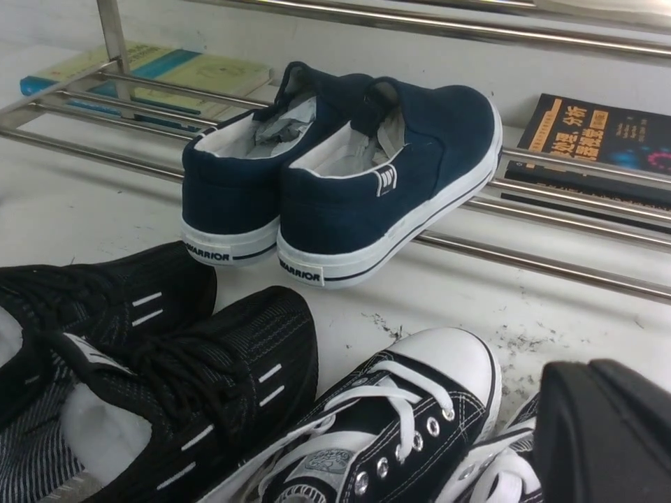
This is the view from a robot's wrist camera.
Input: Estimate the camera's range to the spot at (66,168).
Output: Approximately 711 millimetres.
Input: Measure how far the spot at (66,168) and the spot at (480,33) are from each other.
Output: Roughly 507 millimetres.
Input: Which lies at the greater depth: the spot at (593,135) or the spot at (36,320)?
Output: It would be the spot at (593,135).
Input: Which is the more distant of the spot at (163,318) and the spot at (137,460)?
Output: That would be the spot at (163,318).
